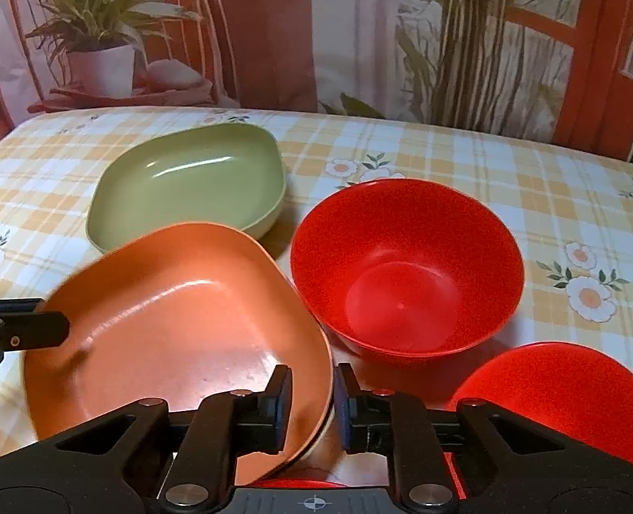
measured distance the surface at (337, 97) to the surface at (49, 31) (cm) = 49
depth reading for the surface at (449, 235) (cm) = 24
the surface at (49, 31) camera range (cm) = 50
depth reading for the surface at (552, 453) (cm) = 6
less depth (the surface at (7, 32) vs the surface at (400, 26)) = surface at (400, 26)
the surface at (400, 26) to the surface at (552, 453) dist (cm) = 44
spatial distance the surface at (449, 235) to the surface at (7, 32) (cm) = 80
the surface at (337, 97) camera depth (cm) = 49
